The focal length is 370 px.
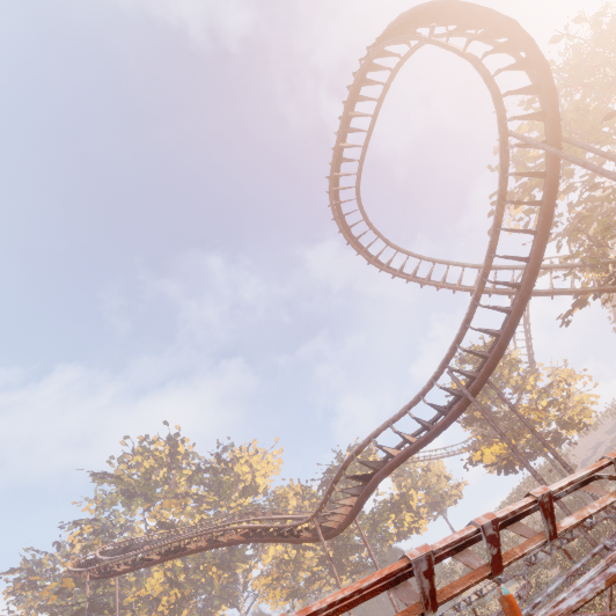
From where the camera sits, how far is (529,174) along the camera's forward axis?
437 inches

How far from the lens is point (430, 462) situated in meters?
58.2

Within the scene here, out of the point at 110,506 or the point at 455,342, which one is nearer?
the point at 455,342

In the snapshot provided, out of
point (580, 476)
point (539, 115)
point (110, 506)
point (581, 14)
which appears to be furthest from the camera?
point (110, 506)

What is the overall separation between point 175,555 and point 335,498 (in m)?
28.3

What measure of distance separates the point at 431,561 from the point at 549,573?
123ft

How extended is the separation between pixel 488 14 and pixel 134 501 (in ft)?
217

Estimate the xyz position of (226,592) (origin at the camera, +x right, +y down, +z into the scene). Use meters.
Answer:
(-13.46, 47.07, 62.66)

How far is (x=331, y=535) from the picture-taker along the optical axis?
18364mm

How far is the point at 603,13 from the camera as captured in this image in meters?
15.8

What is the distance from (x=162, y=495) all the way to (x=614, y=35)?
65.6m

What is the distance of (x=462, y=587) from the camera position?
1.25m

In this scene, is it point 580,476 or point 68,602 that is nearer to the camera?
point 580,476

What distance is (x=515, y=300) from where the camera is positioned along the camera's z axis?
1219 centimetres

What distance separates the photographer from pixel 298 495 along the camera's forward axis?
59.3m

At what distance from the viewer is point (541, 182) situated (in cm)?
1933

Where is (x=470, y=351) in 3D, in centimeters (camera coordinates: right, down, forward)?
(564, 150, 1277)

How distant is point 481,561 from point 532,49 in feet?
46.4

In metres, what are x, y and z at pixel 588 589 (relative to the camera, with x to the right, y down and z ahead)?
(1.57, 1.57, 2.08)

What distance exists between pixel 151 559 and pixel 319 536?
556 inches

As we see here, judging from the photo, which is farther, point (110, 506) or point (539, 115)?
point (110, 506)

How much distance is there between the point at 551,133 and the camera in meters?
10.8

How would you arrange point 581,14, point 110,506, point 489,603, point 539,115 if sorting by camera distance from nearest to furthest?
point 539,115
point 581,14
point 489,603
point 110,506
